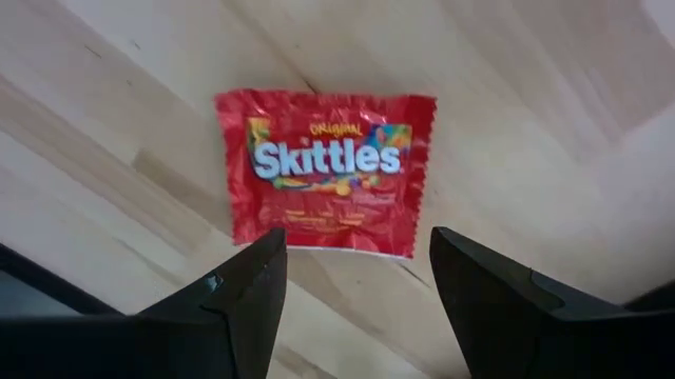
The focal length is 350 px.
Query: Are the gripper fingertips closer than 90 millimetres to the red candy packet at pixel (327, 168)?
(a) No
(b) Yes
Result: b
